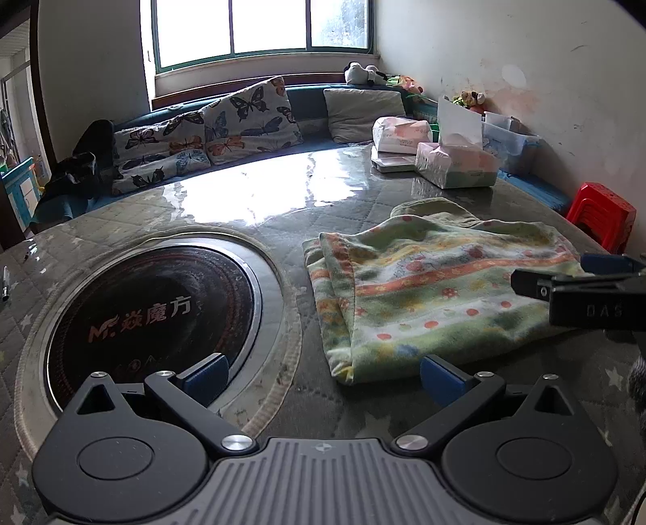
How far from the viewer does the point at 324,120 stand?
6.061ft

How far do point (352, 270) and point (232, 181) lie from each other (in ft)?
1.051

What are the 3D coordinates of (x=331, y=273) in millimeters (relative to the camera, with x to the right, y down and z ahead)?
(4, -9, 245)

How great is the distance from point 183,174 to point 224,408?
1.590 m

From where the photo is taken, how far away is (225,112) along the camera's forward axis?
1.519 meters

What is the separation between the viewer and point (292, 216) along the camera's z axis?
1.177 ft

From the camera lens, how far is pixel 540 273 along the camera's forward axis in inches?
6.31

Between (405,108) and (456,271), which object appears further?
(405,108)

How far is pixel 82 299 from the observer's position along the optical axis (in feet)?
0.839

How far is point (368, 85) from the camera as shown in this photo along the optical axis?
185.3 centimetres

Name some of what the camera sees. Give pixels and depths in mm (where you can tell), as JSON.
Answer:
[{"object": "round black cooktop", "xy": [149, 315], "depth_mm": 240}, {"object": "red stool", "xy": [602, 218]}, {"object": "table", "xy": [242, 202], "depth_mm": 394}]

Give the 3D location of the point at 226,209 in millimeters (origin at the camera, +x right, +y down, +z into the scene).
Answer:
(-135, -102, 382)

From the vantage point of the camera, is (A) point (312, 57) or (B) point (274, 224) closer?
(B) point (274, 224)

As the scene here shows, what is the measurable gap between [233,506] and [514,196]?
550mm

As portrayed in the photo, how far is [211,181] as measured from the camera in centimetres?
47.0

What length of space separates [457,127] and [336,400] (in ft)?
1.518

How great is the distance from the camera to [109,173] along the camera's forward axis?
1.333 meters

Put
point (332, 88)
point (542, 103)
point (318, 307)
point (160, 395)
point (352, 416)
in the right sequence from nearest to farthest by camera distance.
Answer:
point (160, 395), point (352, 416), point (318, 307), point (542, 103), point (332, 88)
